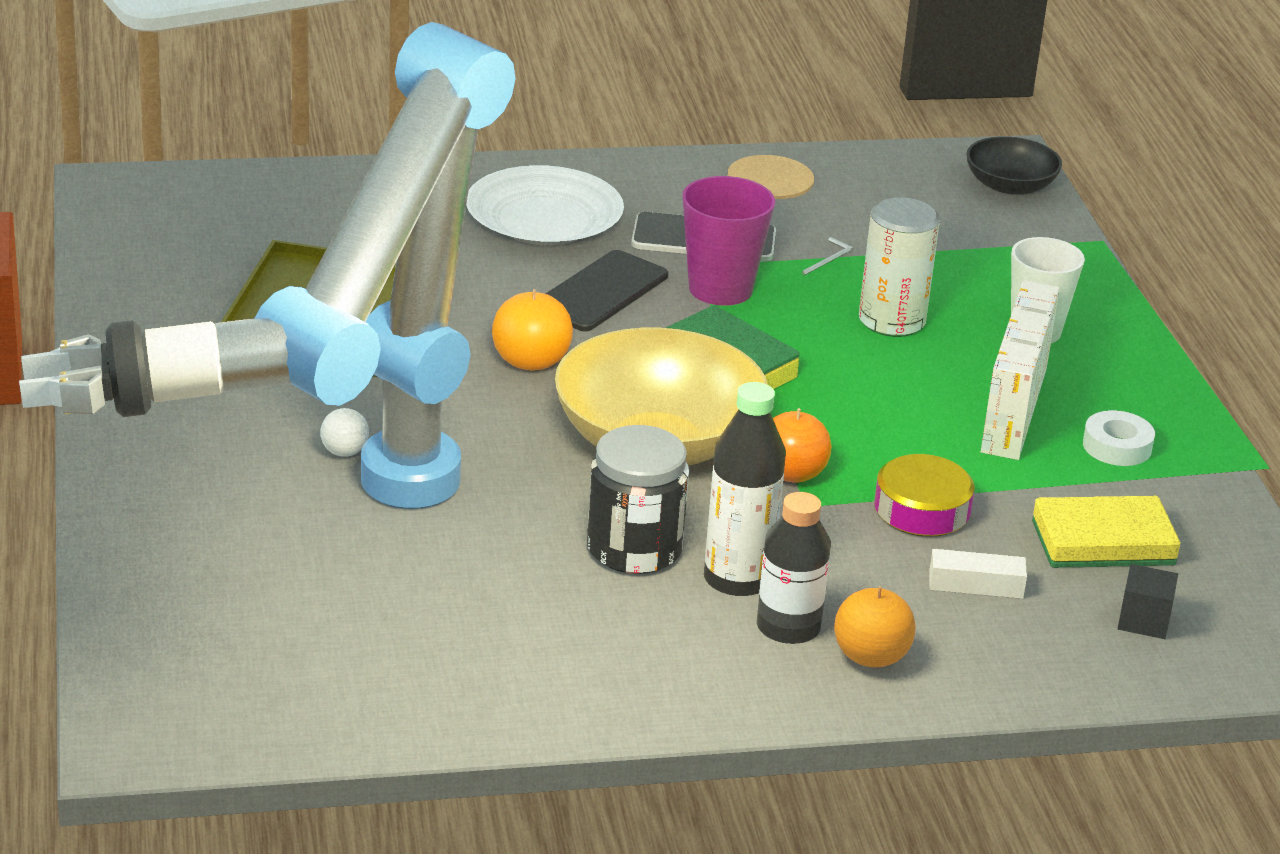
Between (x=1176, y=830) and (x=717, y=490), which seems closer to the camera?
(x=717, y=490)

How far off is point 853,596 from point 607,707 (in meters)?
0.22

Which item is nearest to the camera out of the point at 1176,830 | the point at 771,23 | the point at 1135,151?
the point at 1176,830

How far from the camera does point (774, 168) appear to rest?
9.679 ft

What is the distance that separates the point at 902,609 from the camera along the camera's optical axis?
2.22 metres

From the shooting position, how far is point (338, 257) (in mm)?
2072

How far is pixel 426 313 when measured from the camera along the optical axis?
7.567ft

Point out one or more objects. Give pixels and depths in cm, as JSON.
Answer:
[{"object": "hex key", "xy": [830, 258], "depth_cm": 279.3}, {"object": "sponge", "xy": [1105, 531], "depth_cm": 238.0}]

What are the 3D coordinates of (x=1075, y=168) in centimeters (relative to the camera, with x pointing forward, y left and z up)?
(457.4, -72.1, 42.8)

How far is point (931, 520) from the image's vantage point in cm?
238.6

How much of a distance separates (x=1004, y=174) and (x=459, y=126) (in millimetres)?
941

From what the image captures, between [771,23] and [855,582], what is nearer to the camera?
[855,582]

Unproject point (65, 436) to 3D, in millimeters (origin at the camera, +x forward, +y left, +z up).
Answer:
(2450, 509, -8)

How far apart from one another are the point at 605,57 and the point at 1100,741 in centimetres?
279.5

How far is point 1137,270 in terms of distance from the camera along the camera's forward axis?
169.19 inches

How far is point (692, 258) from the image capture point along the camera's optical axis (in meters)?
2.69

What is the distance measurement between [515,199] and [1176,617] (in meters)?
0.88

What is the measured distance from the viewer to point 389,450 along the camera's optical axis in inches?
93.76
